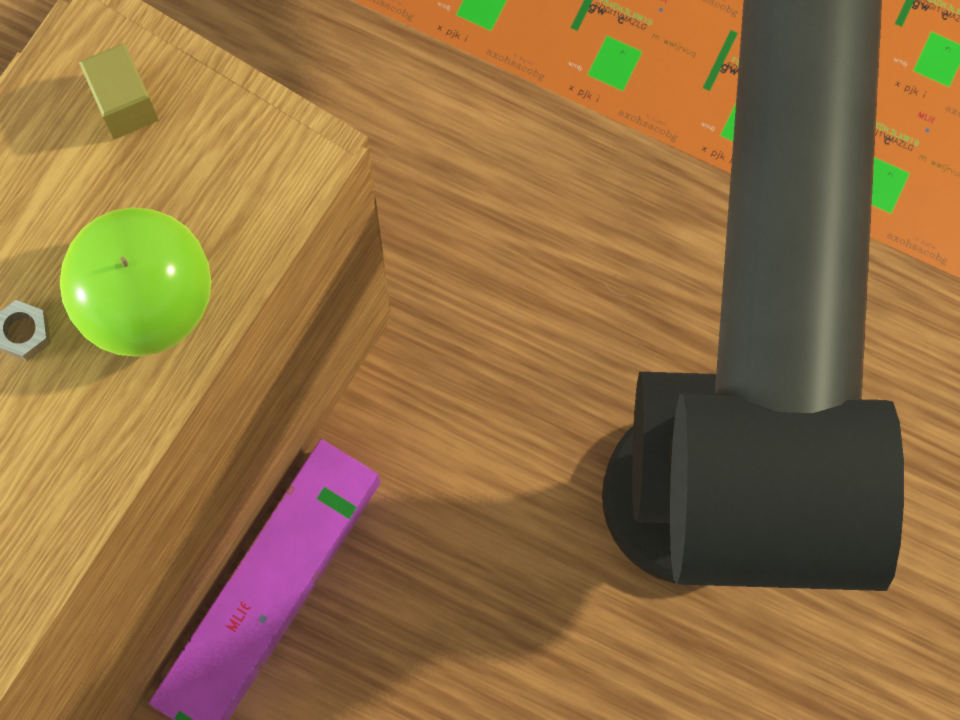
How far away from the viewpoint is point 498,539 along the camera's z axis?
1531 mm

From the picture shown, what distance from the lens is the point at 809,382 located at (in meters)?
1.053

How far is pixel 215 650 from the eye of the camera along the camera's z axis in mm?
1474

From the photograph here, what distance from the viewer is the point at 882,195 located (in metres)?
2.477

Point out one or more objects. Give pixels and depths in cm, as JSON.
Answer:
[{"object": "block", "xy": [119, 91], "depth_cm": 114.9}]

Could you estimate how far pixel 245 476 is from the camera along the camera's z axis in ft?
4.564

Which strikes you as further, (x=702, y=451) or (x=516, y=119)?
(x=516, y=119)

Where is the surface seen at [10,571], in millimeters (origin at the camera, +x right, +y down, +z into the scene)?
(-236, 106, 1136)

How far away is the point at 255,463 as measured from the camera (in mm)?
1397

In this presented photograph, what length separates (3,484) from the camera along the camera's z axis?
114.6 cm

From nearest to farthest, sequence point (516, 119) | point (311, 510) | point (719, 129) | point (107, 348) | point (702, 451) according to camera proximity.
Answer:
point (702, 451) < point (107, 348) < point (311, 510) < point (516, 119) < point (719, 129)

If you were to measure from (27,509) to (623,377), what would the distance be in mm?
530

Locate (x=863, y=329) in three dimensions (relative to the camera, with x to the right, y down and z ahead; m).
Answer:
(0.184, -0.015, 1.087)

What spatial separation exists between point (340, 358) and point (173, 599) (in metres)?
0.191

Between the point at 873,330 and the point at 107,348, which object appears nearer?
the point at 107,348

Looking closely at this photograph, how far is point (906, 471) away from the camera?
1.543 metres

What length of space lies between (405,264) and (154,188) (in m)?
0.410

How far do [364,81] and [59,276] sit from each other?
477 millimetres
